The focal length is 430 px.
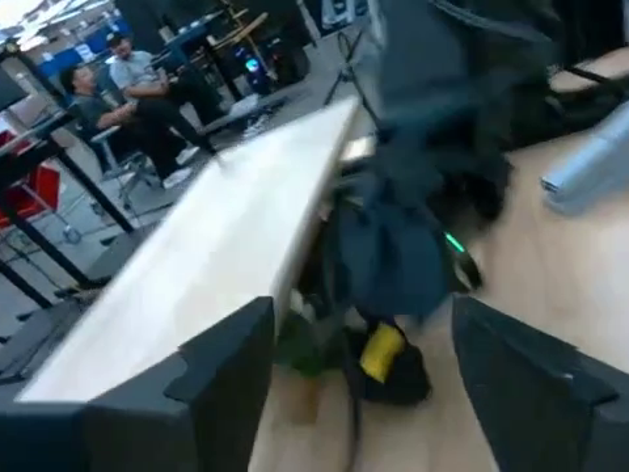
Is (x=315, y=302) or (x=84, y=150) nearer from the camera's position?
(x=315, y=302)

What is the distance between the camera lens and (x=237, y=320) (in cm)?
8.9

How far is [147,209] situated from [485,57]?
132.12 inches

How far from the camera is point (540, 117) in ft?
1.576

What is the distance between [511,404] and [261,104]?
3.894 metres

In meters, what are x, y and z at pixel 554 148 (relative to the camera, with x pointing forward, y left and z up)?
(0.465, -0.268, 0.097)

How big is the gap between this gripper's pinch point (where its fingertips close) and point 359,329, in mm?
210

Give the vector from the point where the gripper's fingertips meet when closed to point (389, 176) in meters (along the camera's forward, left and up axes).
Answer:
(0.137, -0.031, 0.055)

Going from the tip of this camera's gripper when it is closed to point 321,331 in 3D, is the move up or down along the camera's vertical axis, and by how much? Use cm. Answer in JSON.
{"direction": "down", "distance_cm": 4.8}

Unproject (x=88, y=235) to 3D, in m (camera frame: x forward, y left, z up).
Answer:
(3.375, 1.781, 0.004)

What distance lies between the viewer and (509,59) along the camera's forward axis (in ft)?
0.809

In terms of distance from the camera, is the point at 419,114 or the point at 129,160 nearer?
the point at 419,114

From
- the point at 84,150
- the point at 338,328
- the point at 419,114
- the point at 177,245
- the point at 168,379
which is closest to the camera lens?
the point at 168,379

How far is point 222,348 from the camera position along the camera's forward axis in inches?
2.98

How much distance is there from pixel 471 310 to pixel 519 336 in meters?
0.016

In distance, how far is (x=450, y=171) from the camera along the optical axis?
9.90 inches

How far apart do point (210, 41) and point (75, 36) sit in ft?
3.747

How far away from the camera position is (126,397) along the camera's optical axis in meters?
0.058

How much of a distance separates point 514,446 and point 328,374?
30.7 cm

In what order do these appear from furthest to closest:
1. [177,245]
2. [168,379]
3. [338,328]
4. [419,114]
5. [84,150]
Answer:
1. [84,150]
2. [177,245]
3. [338,328]
4. [419,114]
5. [168,379]

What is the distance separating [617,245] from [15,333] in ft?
9.674

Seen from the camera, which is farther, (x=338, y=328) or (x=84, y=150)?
(x=84, y=150)

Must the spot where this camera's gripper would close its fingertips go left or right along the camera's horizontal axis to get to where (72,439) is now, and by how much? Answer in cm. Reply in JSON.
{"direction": "left", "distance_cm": 3.3}

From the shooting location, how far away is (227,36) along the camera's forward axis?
3698 mm

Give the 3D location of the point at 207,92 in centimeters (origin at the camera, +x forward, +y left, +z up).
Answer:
(373.9, 93.2, 125.4)

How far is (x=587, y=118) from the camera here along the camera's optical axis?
1.499 ft

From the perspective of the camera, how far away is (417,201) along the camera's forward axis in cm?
22.2
